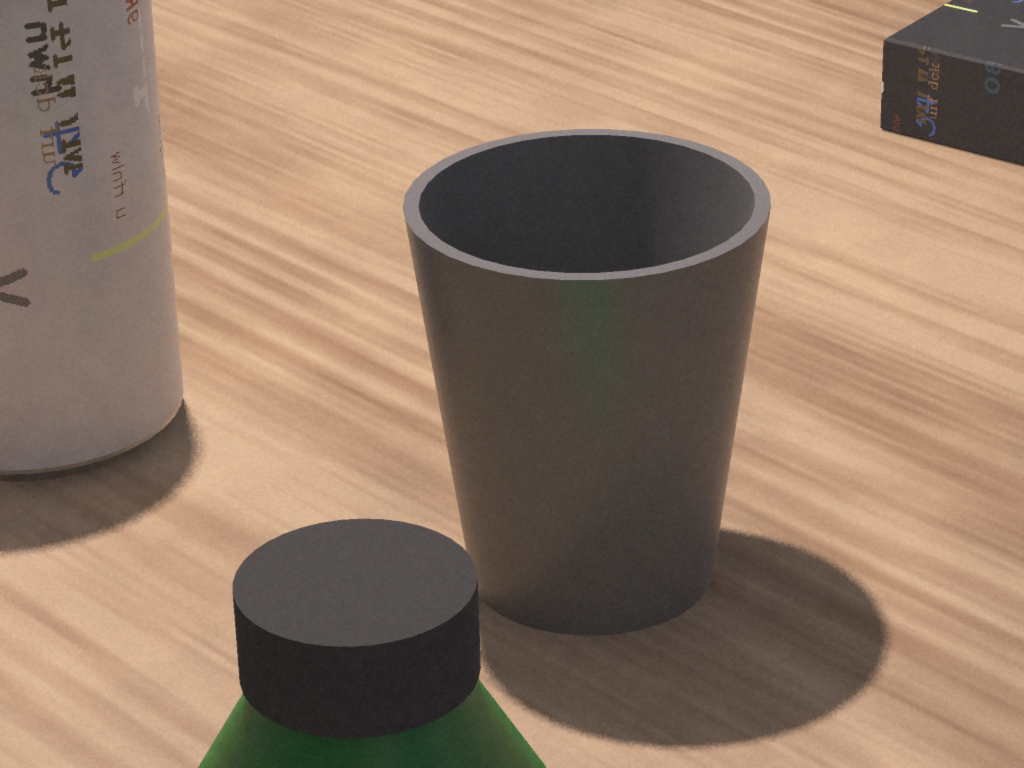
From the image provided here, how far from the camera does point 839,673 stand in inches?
22.86

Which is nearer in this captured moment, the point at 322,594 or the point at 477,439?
the point at 322,594

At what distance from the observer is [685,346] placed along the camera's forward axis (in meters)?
0.561

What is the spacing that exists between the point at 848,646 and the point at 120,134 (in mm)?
184

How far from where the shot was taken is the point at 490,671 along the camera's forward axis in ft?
1.916

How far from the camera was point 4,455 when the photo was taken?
0.647m

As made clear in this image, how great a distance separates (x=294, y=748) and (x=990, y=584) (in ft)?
0.889

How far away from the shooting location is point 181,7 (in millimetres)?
911

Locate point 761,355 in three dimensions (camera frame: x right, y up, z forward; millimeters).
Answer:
(58, 7, 700)

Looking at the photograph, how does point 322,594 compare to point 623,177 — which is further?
point 623,177

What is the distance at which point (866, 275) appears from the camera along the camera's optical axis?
2.414 feet

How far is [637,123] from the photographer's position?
0.824 m

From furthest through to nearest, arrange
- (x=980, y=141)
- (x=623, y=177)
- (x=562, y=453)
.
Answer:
(x=980, y=141) > (x=623, y=177) > (x=562, y=453)

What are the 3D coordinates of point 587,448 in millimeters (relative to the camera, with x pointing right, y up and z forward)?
(14, -12, 568)

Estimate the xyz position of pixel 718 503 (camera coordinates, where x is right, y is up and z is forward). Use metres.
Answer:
(0.041, -0.024, 0.597)

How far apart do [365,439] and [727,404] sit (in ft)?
0.375

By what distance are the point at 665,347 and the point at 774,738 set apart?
7.5 centimetres

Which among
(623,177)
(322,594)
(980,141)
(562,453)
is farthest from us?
(980,141)

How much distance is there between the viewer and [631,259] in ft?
2.013

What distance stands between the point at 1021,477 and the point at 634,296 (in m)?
0.134

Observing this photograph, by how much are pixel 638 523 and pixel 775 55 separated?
0.314 meters

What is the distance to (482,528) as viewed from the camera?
0.593 m

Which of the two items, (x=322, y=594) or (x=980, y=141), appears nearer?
(x=322, y=594)
